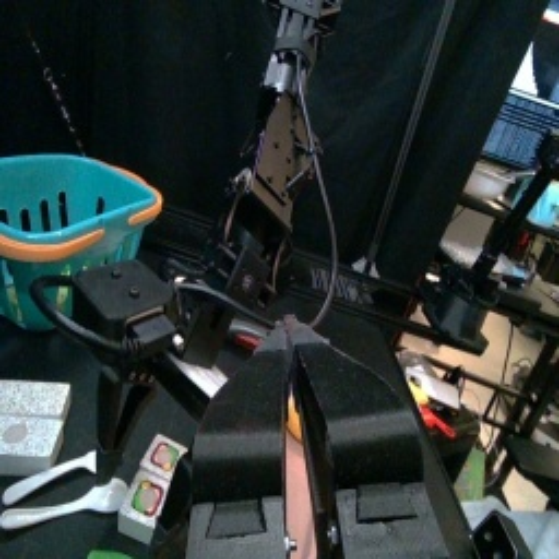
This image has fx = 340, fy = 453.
Query: What's the range from the camera to the point at (346, 258)?
A) 0.869 m B) 1.655 m
Result: A)
Query: Which of these two is further from the camera: the point at (361, 232), the point at (341, 64)?
A) the point at (341, 64) B) the point at (361, 232)
Result: B)
Query: Straight-line distance, the point at (322, 252) to the point at (241, 57)?
A) 0.116 m B) 0.389 m C) 0.212 m D) 0.063 m
Result: B)
